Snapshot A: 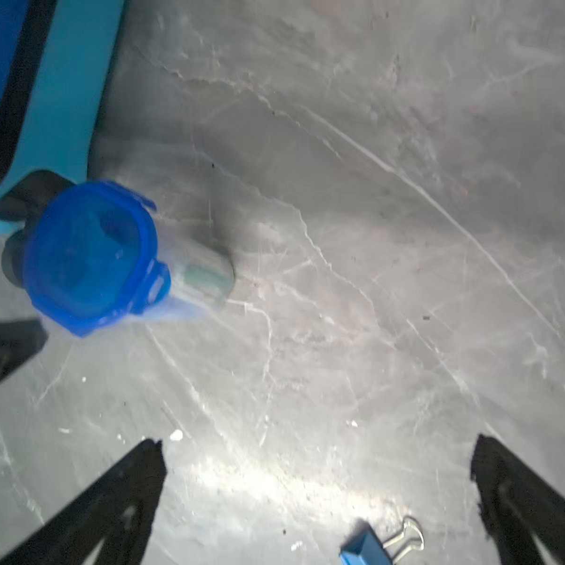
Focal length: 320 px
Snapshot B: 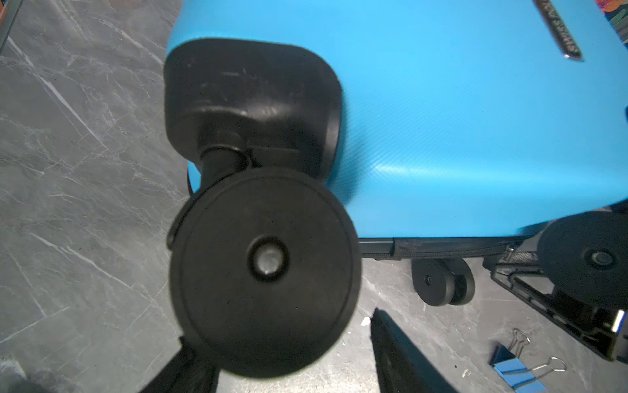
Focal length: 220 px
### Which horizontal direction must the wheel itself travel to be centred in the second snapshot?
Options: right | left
left

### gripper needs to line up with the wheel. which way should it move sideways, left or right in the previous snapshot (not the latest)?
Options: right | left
left

